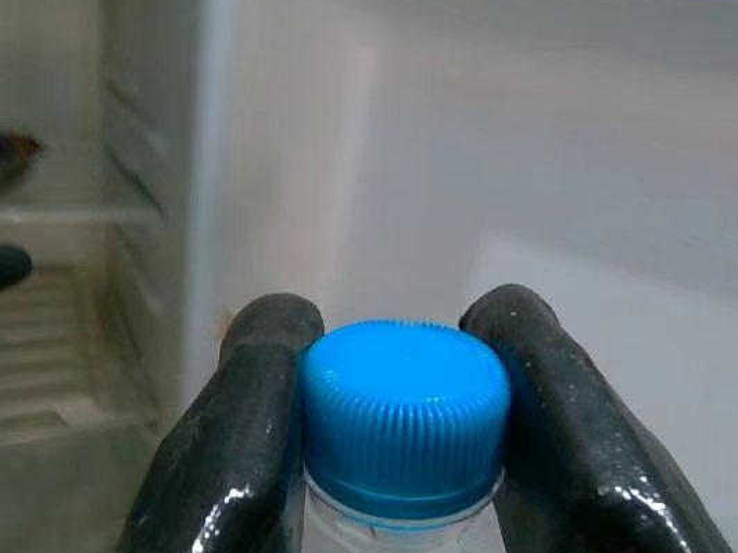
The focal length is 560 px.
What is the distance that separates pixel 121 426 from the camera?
1.511 ft

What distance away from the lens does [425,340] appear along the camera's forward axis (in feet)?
0.254

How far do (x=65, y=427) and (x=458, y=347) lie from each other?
0.454 metres

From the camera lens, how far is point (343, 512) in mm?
72

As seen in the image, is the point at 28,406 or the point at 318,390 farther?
the point at 28,406

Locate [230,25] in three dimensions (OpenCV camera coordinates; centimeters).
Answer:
(-6.0, -10.9, 24.4)

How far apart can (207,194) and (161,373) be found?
9.27 inches

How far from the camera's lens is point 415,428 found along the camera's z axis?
6.5 centimetres

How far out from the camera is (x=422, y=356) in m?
0.074

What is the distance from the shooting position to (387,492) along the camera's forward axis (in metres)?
0.068

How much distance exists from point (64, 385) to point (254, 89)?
301mm

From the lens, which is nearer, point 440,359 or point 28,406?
point 440,359

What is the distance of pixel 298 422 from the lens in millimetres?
70

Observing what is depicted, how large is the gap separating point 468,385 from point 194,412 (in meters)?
0.033

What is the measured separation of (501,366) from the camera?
7.6 centimetres

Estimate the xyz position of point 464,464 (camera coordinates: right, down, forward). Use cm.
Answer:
(1.2, 2.3, 6.8)

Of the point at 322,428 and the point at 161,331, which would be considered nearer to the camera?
the point at 322,428

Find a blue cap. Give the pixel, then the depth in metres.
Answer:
(405, 420), 0.065 metres
